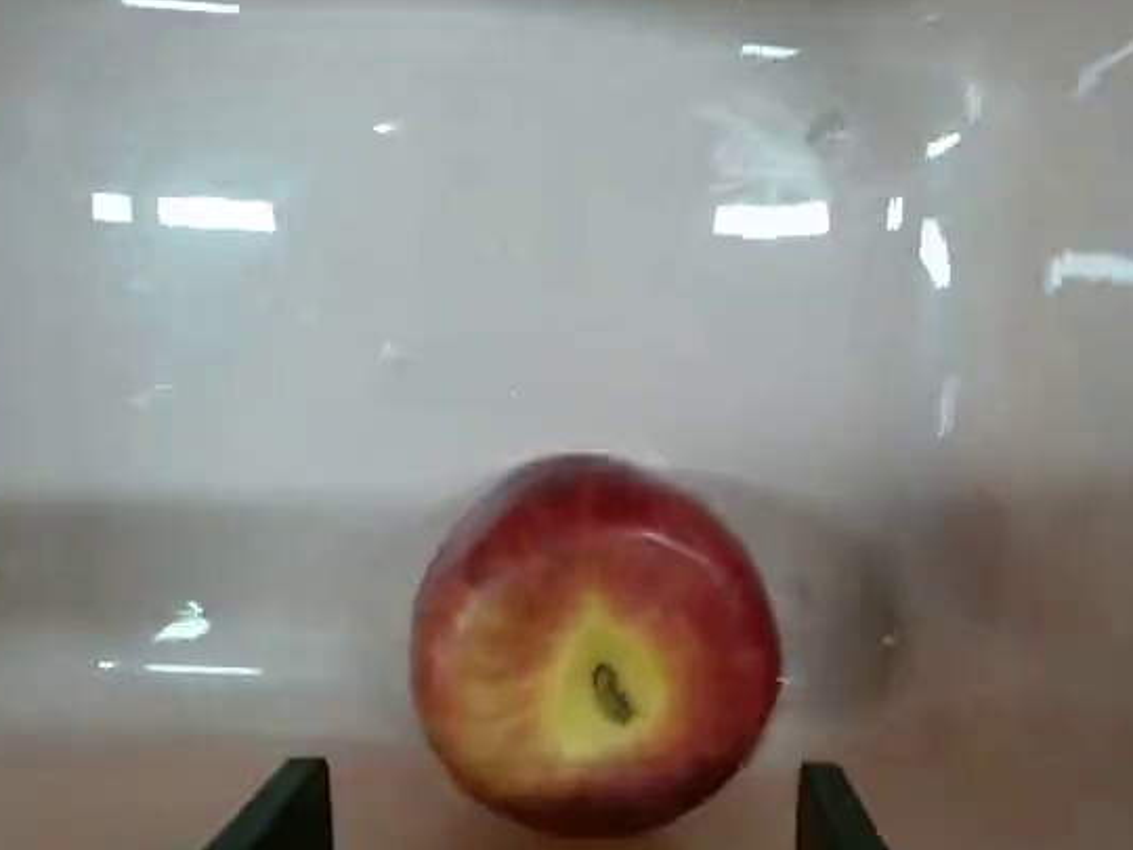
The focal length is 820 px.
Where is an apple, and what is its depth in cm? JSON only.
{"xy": [596, 647], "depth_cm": 13.8}
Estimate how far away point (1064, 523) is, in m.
0.20
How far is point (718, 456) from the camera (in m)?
0.20
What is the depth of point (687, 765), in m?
0.14
